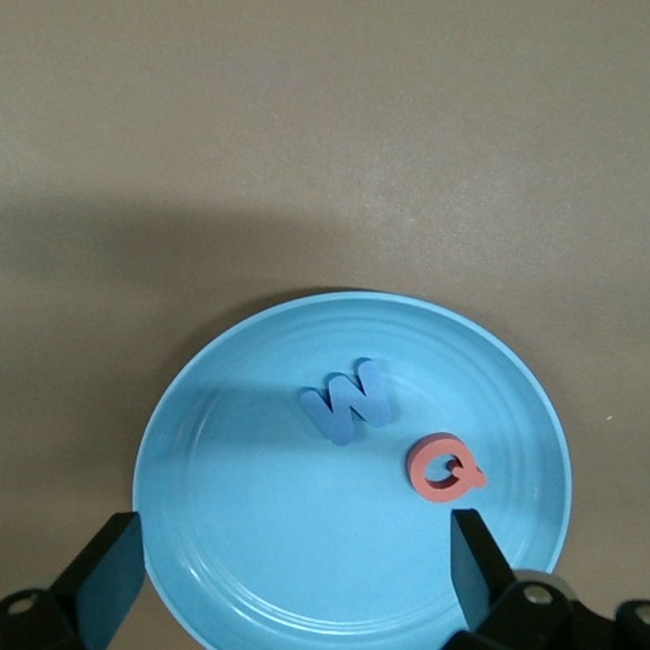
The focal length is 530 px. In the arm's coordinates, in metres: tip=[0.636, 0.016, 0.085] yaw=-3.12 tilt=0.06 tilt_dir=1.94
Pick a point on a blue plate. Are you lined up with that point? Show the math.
Blue plate: at (291, 540)
Where the gripper would land: (303, 422)
Error right in the image ≈ -0.007 m
Error up in the image ≈ -0.061 m
Image right, in the arm's axes = (cos(yaw), sin(yaw)) = (cos(-3.12), sin(-3.12)) = (-1.000, -0.022)
Image up, in the arm's axes = (-sin(yaw), cos(yaw)) = (0.022, -1.000)
Move = error right × image right + error up × image up = -0.007 × (-1.000, -0.022) + (-0.061) × (0.022, -1.000) = (0.006, 0.061) m
Goal = tip + move = (0.636, 0.016) + (0.006, 0.061) = (0.642, 0.077) m
Distance to move = √(0.006² + 0.061²) = 0.061 m
Lined up (within 0.02 m)? 0.061 ≥ 0.02, so no
